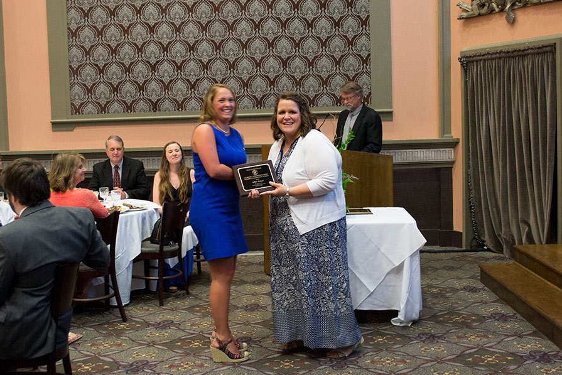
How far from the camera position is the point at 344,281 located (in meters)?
3.60

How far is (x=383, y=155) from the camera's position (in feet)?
18.5

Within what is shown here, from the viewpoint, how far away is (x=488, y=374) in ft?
10.6

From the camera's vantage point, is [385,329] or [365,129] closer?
[385,329]

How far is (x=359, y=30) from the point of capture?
715 cm

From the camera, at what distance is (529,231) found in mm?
6235

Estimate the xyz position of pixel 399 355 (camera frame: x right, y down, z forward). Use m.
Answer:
(0.70, 0.98, 3.58)

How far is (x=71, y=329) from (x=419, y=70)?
4.85m

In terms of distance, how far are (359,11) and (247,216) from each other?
2752 mm

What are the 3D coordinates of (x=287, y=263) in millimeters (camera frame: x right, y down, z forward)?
(41, 447, 3582)

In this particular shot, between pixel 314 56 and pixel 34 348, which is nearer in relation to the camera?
pixel 34 348

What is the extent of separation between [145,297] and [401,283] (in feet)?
7.49

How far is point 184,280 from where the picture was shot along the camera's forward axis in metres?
5.22

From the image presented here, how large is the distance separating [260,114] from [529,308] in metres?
3.99

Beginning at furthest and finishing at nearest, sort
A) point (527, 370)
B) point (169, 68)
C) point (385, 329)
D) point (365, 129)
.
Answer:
1. point (169, 68)
2. point (365, 129)
3. point (385, 329)
4. point (527, 370)

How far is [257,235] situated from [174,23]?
2.72 metres

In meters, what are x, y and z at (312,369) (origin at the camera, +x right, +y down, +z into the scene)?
(0.18, 1.02, 3.40)

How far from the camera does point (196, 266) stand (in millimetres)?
6396

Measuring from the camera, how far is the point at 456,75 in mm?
6965

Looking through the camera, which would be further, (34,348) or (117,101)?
(117,101)

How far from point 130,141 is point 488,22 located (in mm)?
4320

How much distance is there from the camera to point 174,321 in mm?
4416

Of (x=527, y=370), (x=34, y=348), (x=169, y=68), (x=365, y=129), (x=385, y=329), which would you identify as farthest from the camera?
(x=169, y=68)
